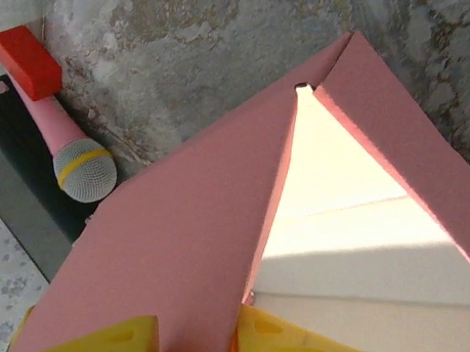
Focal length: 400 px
**Question:** What's the distance between the black case at x=40, y=215 and the pink toy microphone at x=84, y=166? A rough figure will do.
**Answer:** roughly 97 mm

**Question:** Is the red block's width bigger than 20 mm?
**Answer:** yes

**Question:** Need the red block's length. A rough figure will do.
**Answer:** roughly 67 mm

**Question:** Need to know the nearer one: the pink toy microphone or the black case.
**Answer:** the pink toy microphone

**Question:** Estimate how far from the lens the red block is. A rough figure will do.
**Answer:** roughly 341 mm

